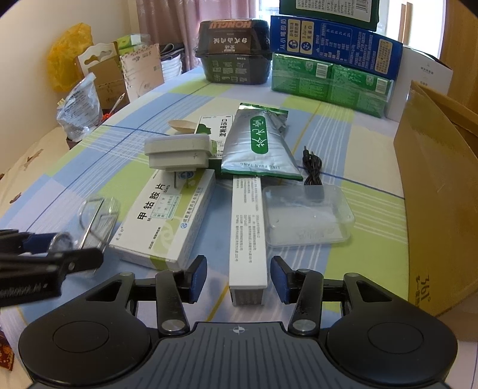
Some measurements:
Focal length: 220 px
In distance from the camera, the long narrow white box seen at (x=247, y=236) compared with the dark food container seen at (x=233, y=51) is closer.
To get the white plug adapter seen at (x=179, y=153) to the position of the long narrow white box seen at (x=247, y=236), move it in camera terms 6.1 cm right, 7.2 cm down and 3.1 cm back.
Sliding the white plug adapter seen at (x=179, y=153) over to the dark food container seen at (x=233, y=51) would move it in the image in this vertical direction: up.
